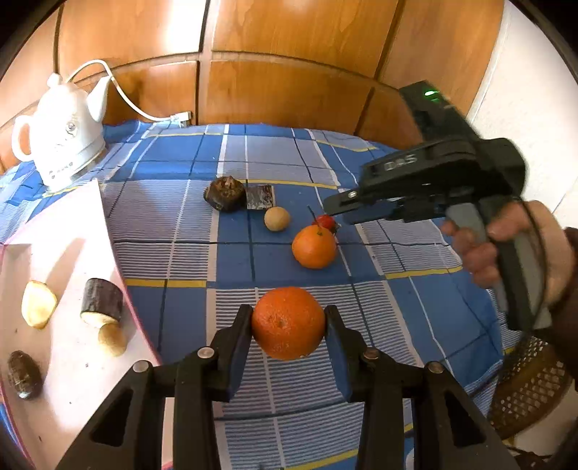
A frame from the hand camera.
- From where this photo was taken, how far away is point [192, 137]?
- Approx. 34 cm
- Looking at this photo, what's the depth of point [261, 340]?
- Approx. 10 cm
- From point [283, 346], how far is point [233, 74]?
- Approx. 48 cm
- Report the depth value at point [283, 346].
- Approx. 10 cm
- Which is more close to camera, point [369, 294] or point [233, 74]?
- Point [369, 294]
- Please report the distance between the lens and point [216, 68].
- Approx. 32 cm
